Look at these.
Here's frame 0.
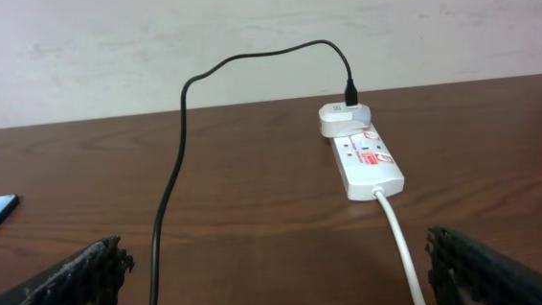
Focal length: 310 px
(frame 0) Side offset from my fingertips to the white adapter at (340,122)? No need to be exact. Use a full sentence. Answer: Measured left/right from the fingertips, the white adapter at (340,122) sits 94 mm right.
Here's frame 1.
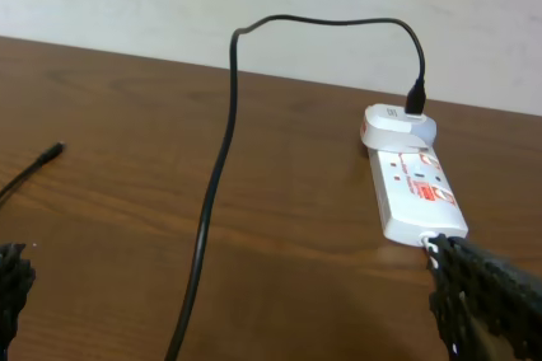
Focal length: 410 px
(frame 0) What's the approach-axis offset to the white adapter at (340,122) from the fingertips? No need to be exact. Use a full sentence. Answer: The along-axis distance from the fingertips to the white adapter at (340,122) works out to 320 mm.
